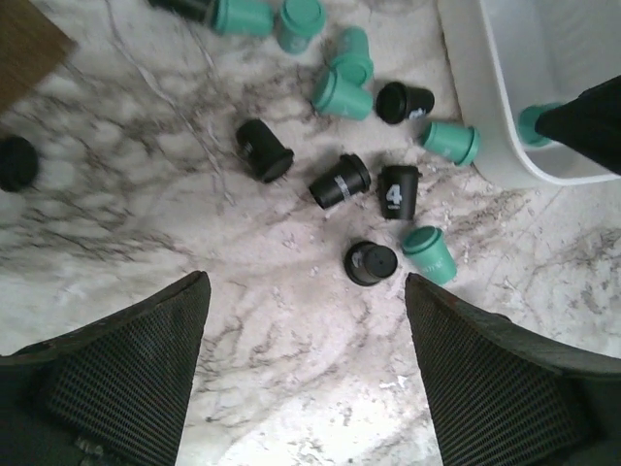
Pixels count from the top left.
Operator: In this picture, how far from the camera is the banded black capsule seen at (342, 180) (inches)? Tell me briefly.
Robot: Somewhere near 11.4 inches.
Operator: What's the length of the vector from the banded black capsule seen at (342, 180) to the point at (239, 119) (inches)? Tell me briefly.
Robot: approx 3.8 inches
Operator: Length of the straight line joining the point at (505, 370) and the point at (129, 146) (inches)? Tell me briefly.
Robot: approx 11.1 inches
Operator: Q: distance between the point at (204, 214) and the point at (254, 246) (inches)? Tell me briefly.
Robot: That's roughly 1.8 inches.
